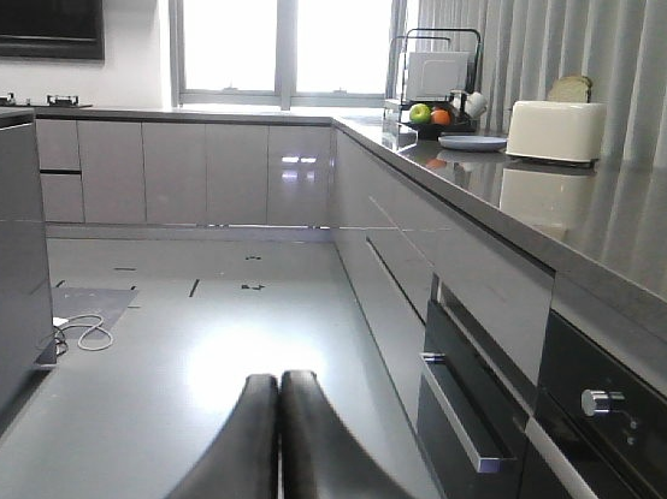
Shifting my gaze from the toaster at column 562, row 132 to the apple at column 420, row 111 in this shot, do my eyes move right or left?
left
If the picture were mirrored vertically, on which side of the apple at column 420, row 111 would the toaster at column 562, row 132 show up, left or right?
right
